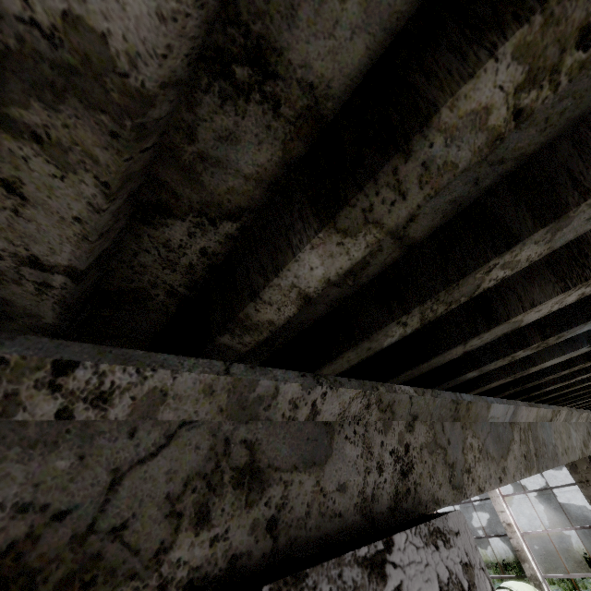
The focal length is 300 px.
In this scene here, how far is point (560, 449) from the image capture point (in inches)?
93.6

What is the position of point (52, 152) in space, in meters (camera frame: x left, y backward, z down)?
(0.35, -0.42, -0.20)

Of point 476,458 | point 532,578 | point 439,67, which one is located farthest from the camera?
point 532,578

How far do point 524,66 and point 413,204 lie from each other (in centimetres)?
25

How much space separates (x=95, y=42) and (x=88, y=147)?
0.13m

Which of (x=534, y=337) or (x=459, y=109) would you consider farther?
(x=534, y=337)

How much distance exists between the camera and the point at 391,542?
75cm

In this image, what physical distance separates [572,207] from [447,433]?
39.5 inches

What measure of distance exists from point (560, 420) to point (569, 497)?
17.0 metres

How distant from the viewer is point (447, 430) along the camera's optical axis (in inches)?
51.4

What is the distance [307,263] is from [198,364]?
33 centimetres

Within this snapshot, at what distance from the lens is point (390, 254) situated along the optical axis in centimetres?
100

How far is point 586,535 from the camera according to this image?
12773 millimetres

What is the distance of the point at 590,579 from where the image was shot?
37.1 feet

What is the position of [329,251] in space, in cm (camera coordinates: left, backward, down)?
(-8, -69, -10)

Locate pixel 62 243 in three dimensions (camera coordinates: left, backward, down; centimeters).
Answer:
(43, -54, -10)

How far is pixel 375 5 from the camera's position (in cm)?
48

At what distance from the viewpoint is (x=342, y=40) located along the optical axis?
1.68 ft

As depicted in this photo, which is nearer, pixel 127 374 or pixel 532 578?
pixel 127 374

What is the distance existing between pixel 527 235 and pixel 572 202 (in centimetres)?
11

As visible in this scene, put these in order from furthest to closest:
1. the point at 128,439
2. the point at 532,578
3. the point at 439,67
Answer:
the point at 532,578
the point at 128,439
the point at 439,67

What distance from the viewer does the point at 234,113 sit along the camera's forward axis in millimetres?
571

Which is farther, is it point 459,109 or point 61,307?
point 61,307
